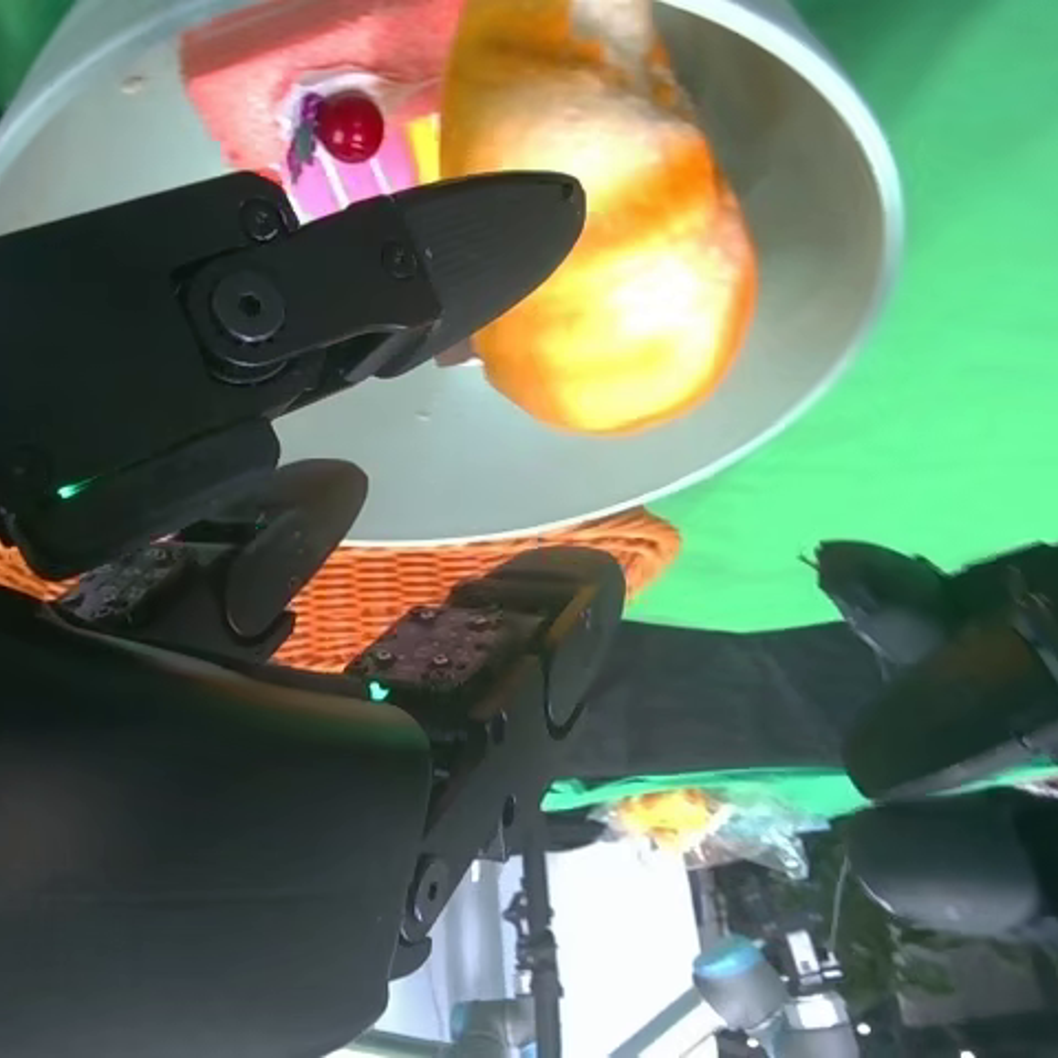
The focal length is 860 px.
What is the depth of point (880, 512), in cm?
53.2
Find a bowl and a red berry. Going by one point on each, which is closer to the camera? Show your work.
Bowl: pixel (468, 457), depth ~ 30.4 cm
Red berry: pixel (347, 120), depth ~ 17.3 cm
Comparison: 17.3 < 30.4
Answer: red berry
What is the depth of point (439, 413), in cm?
30.6
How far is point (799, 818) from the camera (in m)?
0.991
